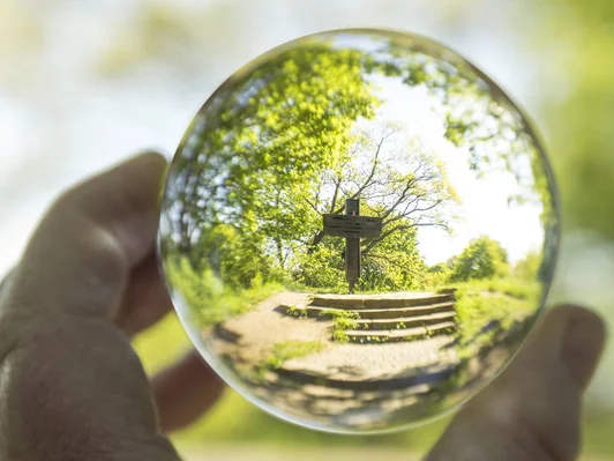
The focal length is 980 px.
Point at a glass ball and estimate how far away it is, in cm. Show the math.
Location: (360, 231)
Opposite edges: (312, 425), (405, 34)
Size in pixels = √((405 - 312)² + (425 - 34)²) = 402 px
True size ≈ 8.0 cm
Depth = focal length × true size / size in pixels = 980 × 8.0 / 402 = 19.5 cm
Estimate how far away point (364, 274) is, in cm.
18.9
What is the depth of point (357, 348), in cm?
19.3
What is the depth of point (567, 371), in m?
0.230
